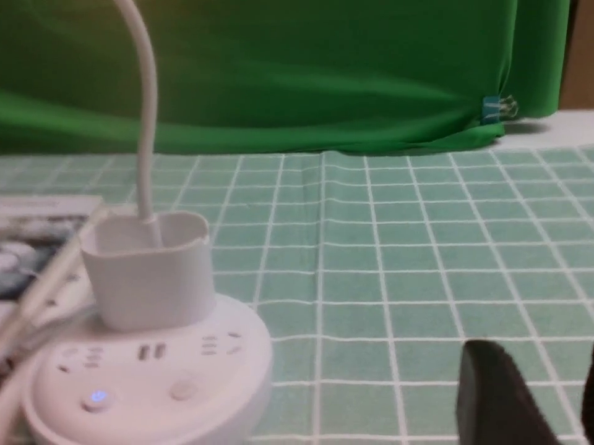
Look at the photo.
**Does point (379, 243) appear closer to the camera than point (523, 112) in this picture? Answer yes or no.**
yes

**What's the distance from my viewpoint to point (115, 352) in metres?**
0.328

**distance camera point (463, 26)
Answer in metres.**
0.611

